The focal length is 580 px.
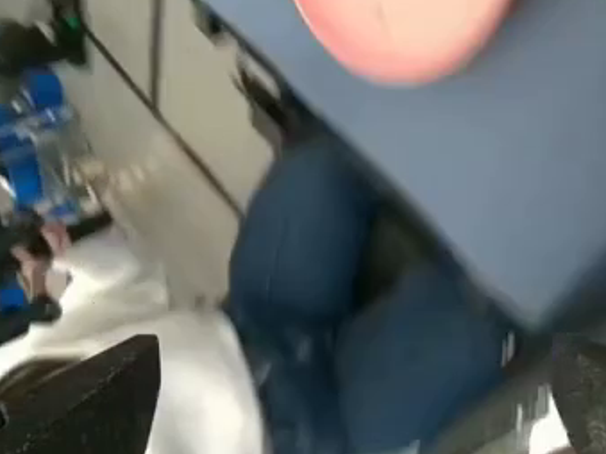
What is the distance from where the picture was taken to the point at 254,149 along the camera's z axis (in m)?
2.249

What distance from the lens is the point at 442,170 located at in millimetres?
433

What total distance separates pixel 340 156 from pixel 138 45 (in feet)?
7.020

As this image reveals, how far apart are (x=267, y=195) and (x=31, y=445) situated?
0.779m

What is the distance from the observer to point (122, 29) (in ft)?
8.814

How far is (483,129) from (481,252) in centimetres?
9.8

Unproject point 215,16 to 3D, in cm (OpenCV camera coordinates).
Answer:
(-8.6, -20.5, 57.2)

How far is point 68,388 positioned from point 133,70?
2921mm

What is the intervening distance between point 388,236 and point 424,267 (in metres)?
0.077

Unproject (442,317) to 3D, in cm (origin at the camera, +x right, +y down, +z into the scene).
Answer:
(17.1, 11.1, 70.3)

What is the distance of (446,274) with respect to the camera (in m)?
0.731

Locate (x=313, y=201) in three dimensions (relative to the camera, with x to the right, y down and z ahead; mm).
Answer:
(14, -34, 795)

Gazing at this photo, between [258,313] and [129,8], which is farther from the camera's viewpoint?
[129,8]

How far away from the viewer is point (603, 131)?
1.080 feet

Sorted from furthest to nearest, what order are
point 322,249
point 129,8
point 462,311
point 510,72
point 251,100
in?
point 129,8, point 322,249, point 462,311, point 251,100, point 510,72

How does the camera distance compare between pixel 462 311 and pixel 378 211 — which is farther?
pixel 378 211

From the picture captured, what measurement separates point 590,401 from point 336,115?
425 millimetres

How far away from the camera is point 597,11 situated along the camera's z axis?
1.000 feet

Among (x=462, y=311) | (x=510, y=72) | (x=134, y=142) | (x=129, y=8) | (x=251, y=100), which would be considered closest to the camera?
(x=510, y=72)

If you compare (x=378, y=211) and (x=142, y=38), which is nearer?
(x=378, y=211)

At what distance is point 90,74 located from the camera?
3.225 metres

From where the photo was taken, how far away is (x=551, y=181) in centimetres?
36.7

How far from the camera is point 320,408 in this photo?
2.733 ft
